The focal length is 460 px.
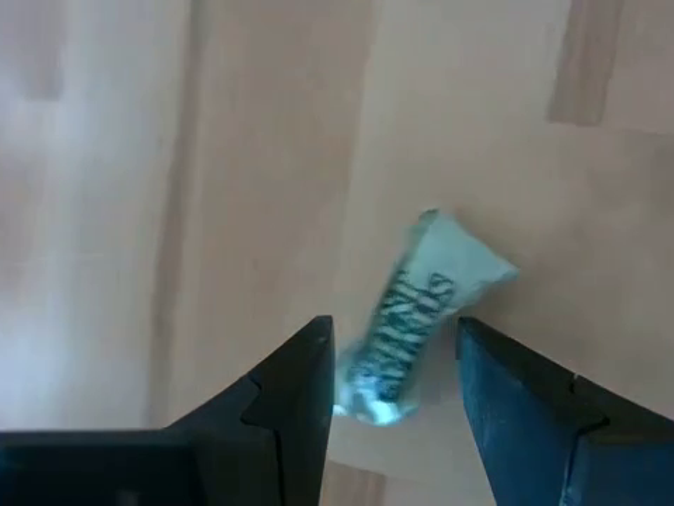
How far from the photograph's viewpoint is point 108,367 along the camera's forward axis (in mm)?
137

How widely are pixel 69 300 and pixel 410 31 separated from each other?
122mm

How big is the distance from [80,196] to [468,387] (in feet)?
0.39

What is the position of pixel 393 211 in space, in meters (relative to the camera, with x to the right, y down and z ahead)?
(0.014, -0.010, 0.113)

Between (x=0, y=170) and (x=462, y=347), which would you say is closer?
(x=462, y=347)

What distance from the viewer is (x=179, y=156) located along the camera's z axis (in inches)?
4.95

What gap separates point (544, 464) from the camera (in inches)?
2.56

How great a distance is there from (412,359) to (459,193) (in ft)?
0.14

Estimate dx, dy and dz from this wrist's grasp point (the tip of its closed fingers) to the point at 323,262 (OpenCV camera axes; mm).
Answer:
(-18, -18, 9)

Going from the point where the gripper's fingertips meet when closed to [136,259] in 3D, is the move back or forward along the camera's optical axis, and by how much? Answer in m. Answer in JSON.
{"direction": "forward", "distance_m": 0.023}

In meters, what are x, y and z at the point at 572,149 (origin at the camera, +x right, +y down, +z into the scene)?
(0.054, -0.024, 0.102)

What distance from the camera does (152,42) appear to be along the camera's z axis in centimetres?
12.5

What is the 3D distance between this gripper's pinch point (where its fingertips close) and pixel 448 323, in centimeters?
1.4

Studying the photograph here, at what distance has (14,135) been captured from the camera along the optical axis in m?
0.14

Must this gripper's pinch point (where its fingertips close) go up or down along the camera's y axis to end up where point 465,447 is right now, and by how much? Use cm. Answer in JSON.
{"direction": "down", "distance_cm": 2.9}

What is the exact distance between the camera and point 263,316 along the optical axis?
12.3cm

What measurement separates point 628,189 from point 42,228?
0.520ft

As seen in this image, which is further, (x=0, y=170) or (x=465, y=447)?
(x=0, y=170)

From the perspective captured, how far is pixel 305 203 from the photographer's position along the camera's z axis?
0.387 ft

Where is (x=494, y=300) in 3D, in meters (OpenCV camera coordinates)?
(0.038, 0.011, 0.109)

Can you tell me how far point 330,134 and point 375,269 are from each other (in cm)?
3.6

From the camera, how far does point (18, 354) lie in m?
0.14

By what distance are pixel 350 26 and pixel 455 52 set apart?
0.03 metres

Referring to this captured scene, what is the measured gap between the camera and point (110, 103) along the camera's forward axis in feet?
0.42
